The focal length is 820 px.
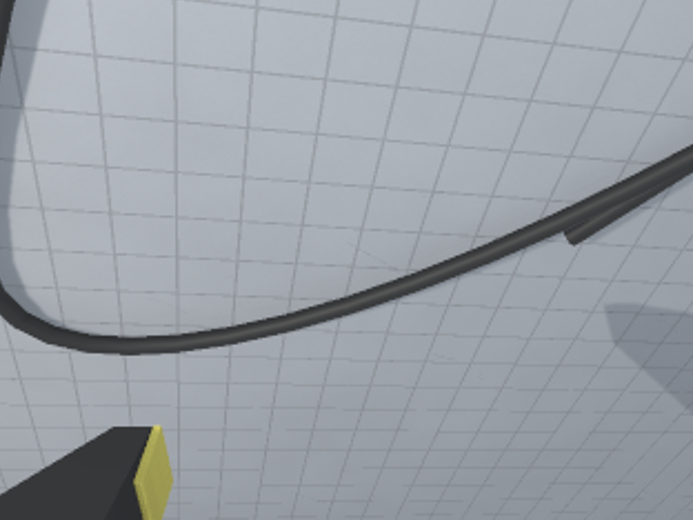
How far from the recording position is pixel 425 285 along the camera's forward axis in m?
0.257

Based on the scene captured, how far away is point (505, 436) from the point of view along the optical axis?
354 mm

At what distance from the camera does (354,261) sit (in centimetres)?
25.6

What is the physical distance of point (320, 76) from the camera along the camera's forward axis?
0.659ft
